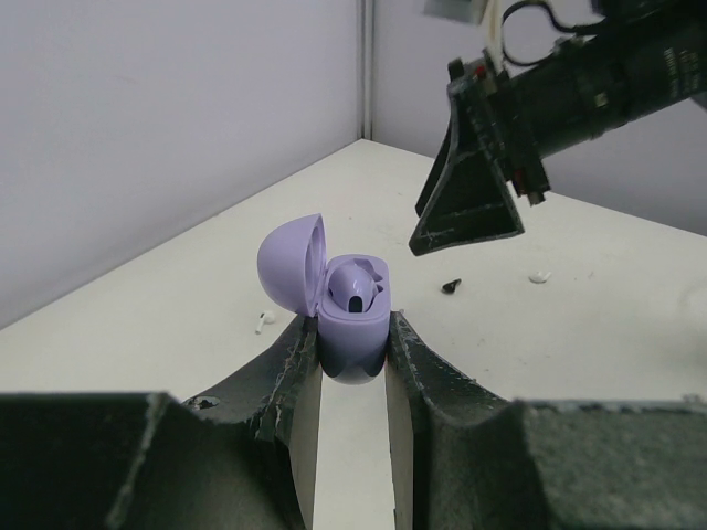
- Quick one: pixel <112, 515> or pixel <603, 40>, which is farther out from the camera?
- Looks like pixel <603, 40>.
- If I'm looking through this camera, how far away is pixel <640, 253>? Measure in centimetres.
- 61.6 centimetres.
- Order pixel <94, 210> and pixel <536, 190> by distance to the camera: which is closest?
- It's pixel <536, 190>.
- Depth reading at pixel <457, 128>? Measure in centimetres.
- Roughly 25.6 centimetres.
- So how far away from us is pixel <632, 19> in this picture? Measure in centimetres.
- 23.3 centimetres.
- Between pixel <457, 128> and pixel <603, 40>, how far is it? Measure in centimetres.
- Roughly 9.4 centimetres in a straight line.
